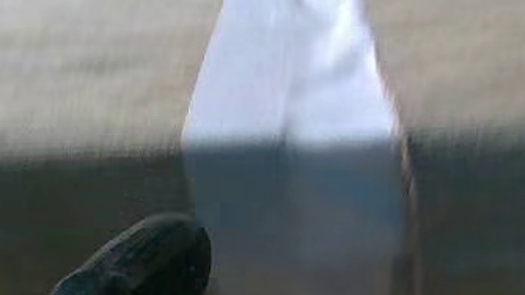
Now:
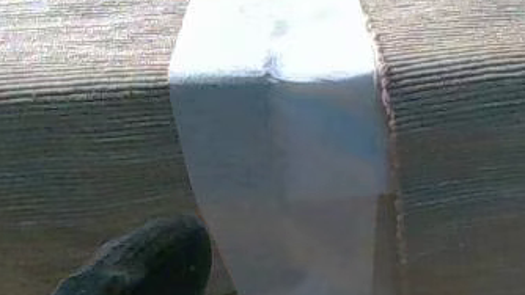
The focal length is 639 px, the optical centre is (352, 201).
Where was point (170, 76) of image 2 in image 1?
[184, 135]
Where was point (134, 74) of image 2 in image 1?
[147, 133]
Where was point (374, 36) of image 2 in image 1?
[393, 97]
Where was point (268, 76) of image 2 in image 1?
[283, 136]
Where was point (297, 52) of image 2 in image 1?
[314, 113]
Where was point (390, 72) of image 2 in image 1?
[411, 134]
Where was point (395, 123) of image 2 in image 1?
[416, 184]
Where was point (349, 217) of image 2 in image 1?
[364, 279]
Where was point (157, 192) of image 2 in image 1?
hidden
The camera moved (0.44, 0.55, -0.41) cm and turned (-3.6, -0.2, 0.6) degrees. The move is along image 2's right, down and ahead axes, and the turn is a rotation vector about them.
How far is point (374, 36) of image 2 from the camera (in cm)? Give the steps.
Match in image 1: (393, 97)
Lens distortion: small
With the camera's turn undone = (393, 97) rotated by (3.6, 0.2, -0.6) degrees = (394, 55)
Disparity in x = 394 − 374 = 20 px
Pixels from centre = 394 − 352 = 42 px
Depth = (focal length × move right − pixels from centre × move ahead) / disparity = (639 × 0.44 − 42 × (-0.41)) / 20 = (281.16 − (-17.22)) / 20 = 298.38 / 20 = 14.9 cm
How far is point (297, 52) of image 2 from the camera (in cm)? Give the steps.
Match in image 1: (314, 113)
Lens distortion: small
With the camera's turn undone = (314, 113) rotated by (3.6, 0.2, -0.6) degrees = (315, 72)
Disparity in y = 72 − 52 = 20 px
Pixels from centre = 72 − 201 = -129 px
Depth = (focal length × move down − pixels from centre × move ahead) / disparity = (639 × 0.55 − (-129) × (-0.41)) / 20 = (351.45 − 52.89) / 20 = 298.56 / 20 = 14.9 cm
